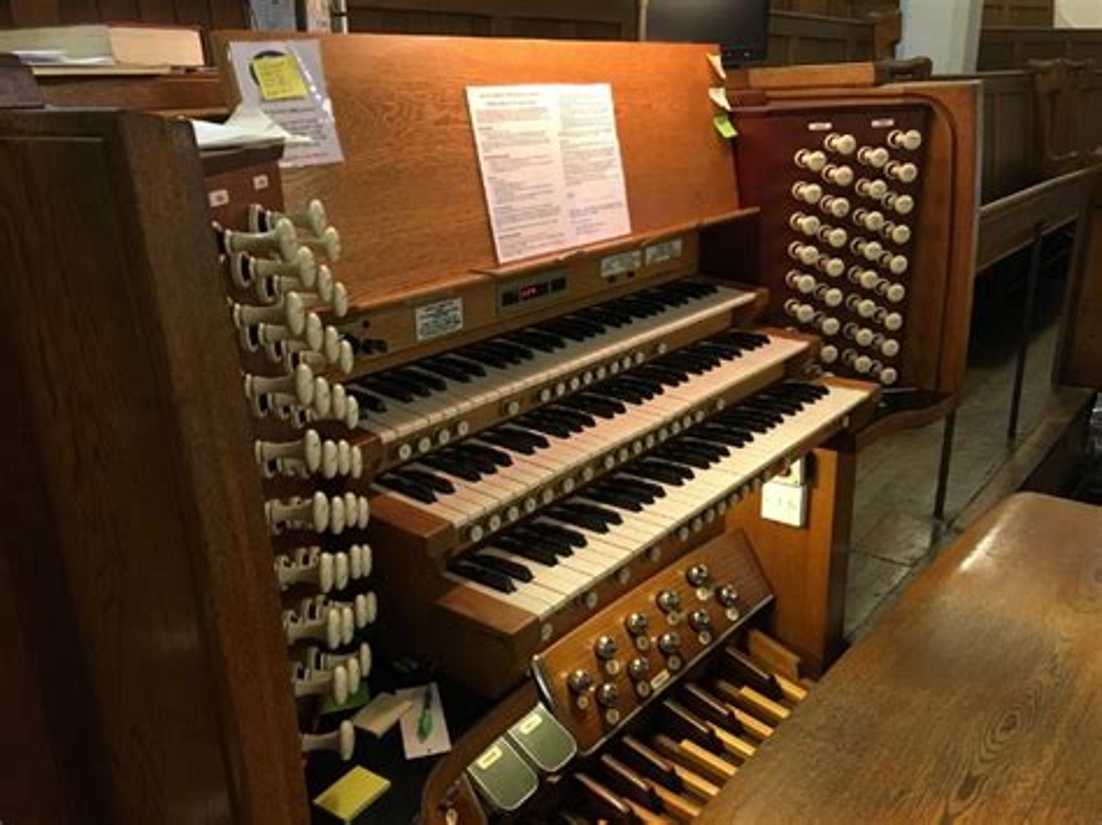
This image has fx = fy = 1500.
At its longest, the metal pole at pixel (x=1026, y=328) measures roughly 62 cm.
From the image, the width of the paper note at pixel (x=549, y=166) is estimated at 24 cm.
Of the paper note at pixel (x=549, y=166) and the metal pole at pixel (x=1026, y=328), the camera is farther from the metal pole.
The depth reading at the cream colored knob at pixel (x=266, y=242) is 179 cm.
